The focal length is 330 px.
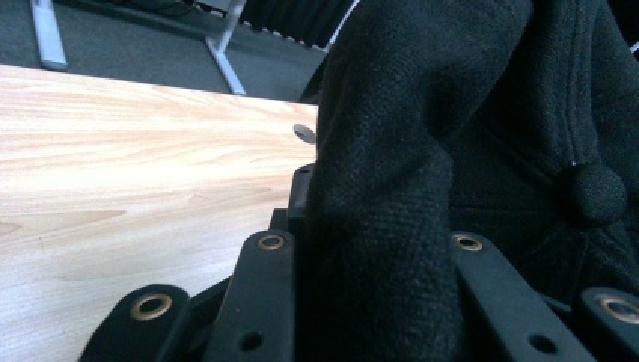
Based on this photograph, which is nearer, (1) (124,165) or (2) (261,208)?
(1) (124,165)

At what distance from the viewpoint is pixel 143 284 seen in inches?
10.49

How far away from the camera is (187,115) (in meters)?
0.43

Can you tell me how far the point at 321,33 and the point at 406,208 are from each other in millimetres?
2705

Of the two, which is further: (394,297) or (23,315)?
(23,315)

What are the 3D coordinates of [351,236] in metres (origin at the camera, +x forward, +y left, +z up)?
(0.067, -0.007, -0.011)

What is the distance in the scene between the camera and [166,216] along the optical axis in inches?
12.54

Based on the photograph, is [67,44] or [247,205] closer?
[247,205]

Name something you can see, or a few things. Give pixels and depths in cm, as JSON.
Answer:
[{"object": "cap", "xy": [377, 249], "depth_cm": 6.4}]

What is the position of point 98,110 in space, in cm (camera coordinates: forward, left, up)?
(35.7, 24.3, 7.8)

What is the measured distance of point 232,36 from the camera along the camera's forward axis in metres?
2.03

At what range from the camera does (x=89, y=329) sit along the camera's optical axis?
0.23m

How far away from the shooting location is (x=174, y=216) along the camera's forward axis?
32.3cm

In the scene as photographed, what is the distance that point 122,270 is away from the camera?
10.42 inches

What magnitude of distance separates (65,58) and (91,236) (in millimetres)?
1275

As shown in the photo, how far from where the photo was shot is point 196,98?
18.47 inches

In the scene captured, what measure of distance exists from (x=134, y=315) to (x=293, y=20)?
255.4 centimetres

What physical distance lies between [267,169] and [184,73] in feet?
4.18
